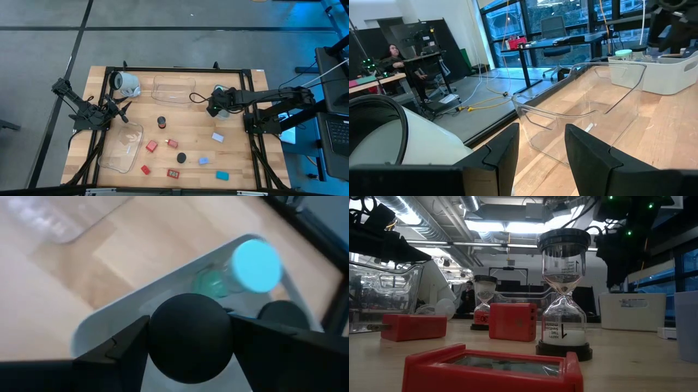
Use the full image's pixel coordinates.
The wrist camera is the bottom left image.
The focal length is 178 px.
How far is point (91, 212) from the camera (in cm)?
21.9
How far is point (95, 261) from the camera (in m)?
0.211
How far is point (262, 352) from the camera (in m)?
0.070
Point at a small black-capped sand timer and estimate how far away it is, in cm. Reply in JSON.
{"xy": [189, 336], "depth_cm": 9.0}
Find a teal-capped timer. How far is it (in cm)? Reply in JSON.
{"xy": [256, 264], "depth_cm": 14.0}
